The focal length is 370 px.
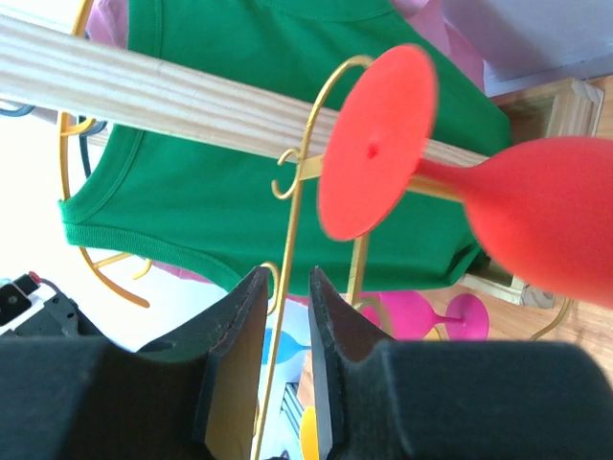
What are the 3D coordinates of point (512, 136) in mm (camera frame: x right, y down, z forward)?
(242, -105, 428)

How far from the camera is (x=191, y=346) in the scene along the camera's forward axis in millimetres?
72

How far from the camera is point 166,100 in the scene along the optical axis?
25.4 cm

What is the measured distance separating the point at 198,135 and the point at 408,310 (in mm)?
305

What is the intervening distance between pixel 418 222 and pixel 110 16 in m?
0.34

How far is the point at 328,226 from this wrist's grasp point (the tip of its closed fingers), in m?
0.03

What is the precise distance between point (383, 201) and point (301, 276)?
0.913ft

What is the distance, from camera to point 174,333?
0.273 feet

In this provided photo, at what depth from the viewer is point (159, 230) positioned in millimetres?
345

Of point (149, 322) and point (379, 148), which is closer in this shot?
point (379, 148)

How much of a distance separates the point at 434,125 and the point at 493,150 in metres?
0.08

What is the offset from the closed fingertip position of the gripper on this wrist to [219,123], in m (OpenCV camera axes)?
(-0.054, -0.095, 0.120)

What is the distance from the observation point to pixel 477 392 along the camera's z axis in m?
0.03

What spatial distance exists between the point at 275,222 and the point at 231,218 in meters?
0.04

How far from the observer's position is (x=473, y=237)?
1.413ft

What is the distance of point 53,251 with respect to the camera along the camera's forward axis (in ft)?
2.56

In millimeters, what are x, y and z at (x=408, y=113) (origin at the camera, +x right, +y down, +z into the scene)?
(34, -37, 119)

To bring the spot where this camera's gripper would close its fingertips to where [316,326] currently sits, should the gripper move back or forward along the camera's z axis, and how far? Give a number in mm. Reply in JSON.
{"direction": "back", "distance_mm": 60}

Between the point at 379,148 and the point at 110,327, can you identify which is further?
the point at 110,327

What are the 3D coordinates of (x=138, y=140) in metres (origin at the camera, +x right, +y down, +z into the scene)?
(-0.136, -0.072, 0.305)

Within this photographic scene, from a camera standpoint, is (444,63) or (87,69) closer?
(87,69)

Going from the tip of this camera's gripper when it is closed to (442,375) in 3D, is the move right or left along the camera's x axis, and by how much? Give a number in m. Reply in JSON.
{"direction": "right", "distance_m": 0.018}

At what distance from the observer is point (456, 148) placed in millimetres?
347

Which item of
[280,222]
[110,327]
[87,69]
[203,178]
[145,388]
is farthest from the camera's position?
[110,327]

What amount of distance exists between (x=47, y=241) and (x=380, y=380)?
921mm

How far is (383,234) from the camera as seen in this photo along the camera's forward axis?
399mm

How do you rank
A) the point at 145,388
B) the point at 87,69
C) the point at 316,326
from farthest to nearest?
the point at 87,69
the point at 316,326
the point at 145,388
